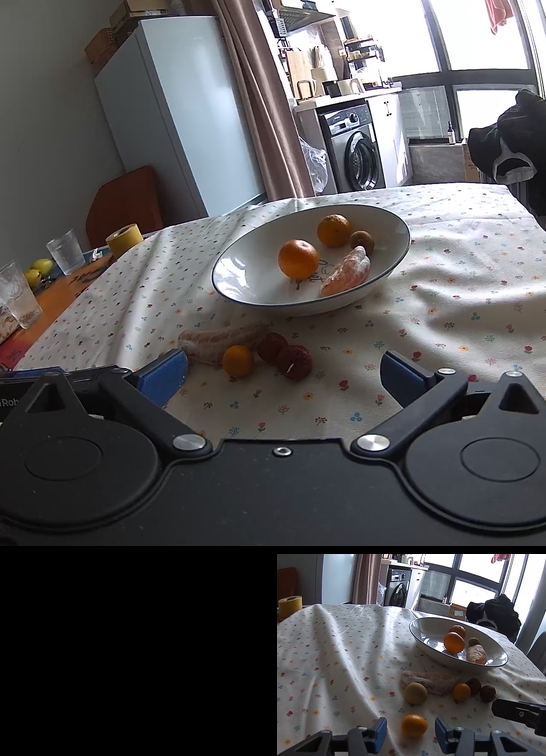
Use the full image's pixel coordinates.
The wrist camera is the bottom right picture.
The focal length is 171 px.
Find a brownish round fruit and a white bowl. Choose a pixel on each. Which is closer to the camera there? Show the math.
Brownish round fruit: pixel (416, 693), depth ~ 20.0 cm
White bowl: pixel (427, 628), depth ~ 36.1 cm
Depths: 20.0 < 36.1
Closer: brownish round fruit
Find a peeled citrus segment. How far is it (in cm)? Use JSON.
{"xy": [430, 682], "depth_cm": 22.1}
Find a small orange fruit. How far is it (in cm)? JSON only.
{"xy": [415, 726], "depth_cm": 16.4}
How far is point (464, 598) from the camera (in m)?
2.545
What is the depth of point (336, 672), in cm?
21.4
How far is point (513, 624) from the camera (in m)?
1.043
